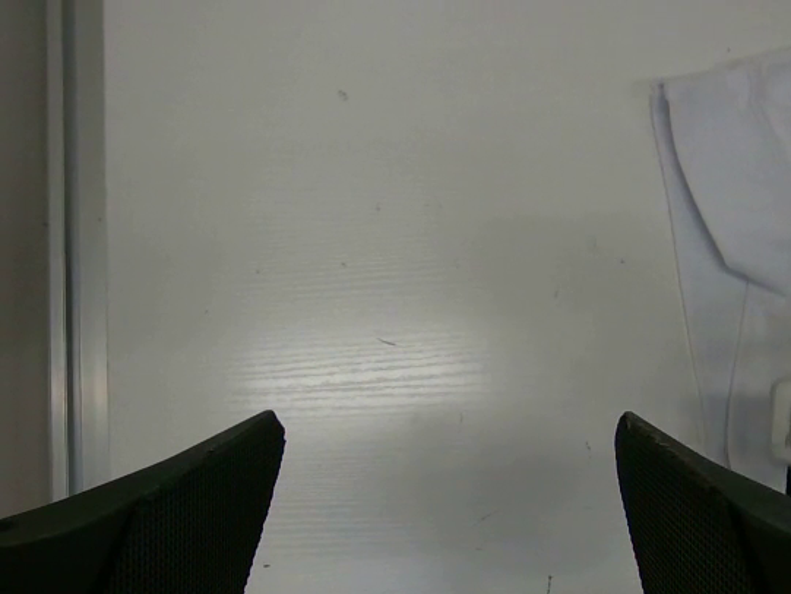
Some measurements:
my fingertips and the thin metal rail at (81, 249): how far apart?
33.1 cm.

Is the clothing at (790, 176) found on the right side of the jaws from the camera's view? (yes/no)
Yes.

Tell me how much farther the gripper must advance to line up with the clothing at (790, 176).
27.2 cm.

